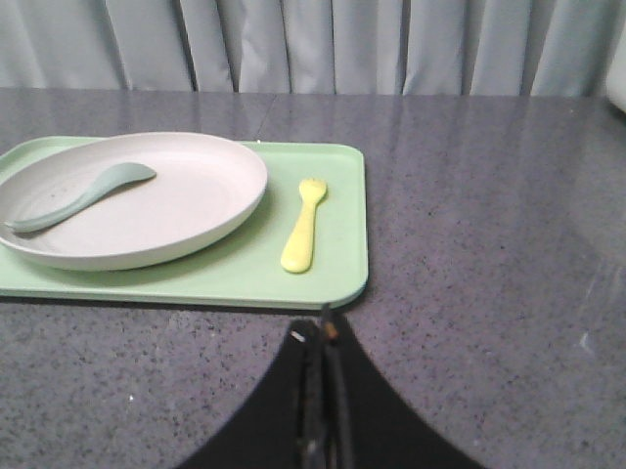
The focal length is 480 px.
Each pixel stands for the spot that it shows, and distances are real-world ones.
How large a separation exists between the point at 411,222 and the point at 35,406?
298mm

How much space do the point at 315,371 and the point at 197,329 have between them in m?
0.233

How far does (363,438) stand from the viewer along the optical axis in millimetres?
67

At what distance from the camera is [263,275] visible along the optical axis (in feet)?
1.149

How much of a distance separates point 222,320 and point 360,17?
0.550 meters

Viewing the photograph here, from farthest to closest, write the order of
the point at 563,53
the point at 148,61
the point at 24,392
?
1. the point at 148,61
2. the point at 563,53
3. the point at 24,392

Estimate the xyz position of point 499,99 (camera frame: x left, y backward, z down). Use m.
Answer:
(-0.279, -0.714, -0.183)

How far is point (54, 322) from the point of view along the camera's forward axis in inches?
12.37

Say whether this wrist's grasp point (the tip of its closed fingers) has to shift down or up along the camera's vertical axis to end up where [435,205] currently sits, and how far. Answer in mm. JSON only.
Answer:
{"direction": "up", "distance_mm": 48}

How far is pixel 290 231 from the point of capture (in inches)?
15.82

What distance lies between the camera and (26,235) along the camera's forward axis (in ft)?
1.272

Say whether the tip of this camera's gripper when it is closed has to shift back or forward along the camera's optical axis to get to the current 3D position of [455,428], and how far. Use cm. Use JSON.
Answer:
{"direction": "forward", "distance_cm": 12.8}

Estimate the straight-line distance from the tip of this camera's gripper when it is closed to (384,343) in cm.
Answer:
18.8

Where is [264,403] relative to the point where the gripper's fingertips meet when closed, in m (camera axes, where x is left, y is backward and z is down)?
(0.010, 0.039, -0.003)

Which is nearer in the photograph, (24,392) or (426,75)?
(24,392)

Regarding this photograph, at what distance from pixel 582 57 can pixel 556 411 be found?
612 mm

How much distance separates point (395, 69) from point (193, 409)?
0.615 metres

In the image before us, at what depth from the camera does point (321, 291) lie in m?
0.333

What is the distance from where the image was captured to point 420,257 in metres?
0.371

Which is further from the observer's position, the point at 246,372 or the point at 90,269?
the point at 90,269

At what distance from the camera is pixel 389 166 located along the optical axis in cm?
51.4

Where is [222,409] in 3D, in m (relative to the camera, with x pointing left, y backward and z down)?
(0.046, -0.255, 0.098)

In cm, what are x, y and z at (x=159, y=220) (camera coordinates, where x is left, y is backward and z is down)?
(12.9, -41.4, -0.3)

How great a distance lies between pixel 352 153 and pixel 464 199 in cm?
13.2

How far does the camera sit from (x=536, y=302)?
1.067ft

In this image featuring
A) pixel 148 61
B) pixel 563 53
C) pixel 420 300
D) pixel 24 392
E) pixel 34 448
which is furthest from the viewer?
pixel 148 61

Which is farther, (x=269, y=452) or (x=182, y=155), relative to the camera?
(x=182, y=155)
